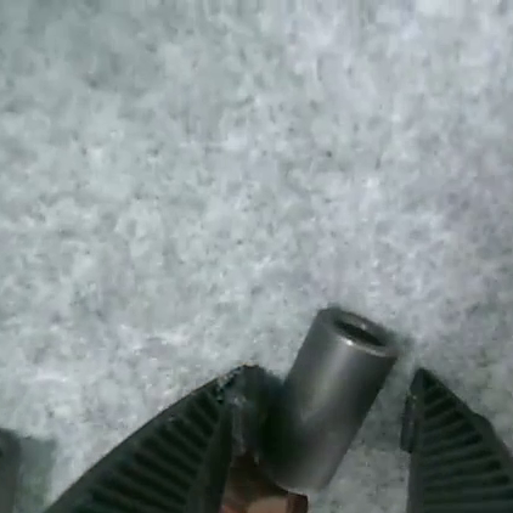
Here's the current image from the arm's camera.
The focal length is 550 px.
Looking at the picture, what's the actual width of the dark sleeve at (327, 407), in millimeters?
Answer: 17 mm
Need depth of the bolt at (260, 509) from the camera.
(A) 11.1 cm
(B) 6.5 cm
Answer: A
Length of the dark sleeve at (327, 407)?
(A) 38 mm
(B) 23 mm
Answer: A
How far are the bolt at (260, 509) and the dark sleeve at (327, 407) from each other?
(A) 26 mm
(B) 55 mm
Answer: A
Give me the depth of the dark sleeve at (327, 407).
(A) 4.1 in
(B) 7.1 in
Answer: A
